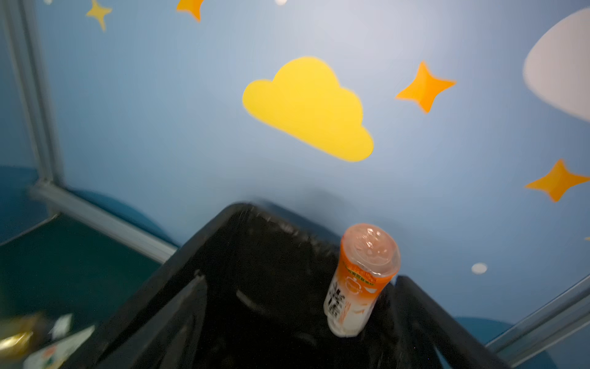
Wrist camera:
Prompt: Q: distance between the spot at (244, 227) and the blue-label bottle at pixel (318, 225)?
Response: This photo doesn't show any blue-label bottle.

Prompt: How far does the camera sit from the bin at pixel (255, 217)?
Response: Roughly 13.5 in.

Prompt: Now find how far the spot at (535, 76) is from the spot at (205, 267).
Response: Roughly 20.1 in.

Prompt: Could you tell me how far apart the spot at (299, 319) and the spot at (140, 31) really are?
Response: Roughly 22.8 in.

